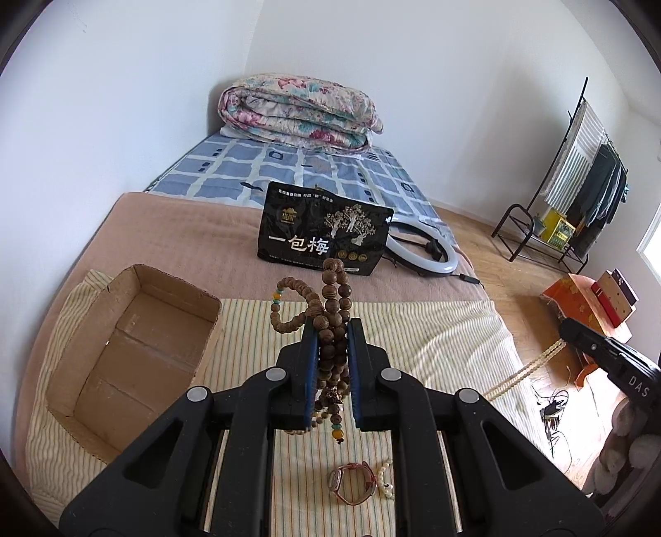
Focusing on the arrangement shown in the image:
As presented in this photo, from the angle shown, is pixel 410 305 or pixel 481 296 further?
pixel 481 296

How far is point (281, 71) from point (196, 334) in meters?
1.47

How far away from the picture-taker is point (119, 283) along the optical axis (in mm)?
266

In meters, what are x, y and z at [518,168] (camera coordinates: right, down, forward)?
(1.572, -0.782, 1.617)

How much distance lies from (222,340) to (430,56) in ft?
5.77

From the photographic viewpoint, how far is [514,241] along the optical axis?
184.6 cm

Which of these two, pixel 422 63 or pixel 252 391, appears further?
pixel 422 63

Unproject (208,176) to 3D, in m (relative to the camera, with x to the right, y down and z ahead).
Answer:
(-0.376, -0.259, 0.684)

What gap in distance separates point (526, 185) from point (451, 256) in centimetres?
191.0

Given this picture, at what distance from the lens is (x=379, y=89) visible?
127.2 centimetres

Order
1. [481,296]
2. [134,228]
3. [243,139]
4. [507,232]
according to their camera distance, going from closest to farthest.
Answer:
[134,228]
[481,296]
[243,139]
[507,232]

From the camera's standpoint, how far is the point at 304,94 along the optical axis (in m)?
0.88

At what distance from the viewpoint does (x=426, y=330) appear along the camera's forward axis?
1.460ft

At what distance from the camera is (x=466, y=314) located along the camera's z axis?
1.670ft

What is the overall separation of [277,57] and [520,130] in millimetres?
1833

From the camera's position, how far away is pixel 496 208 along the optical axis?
1896 millimetres

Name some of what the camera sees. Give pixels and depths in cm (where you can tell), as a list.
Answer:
- wooden beads [331,314]: 12.0 cm
- cream strand [525,370]
- box [124,351]: 24.5 cm

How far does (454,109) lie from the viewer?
52.99 inches
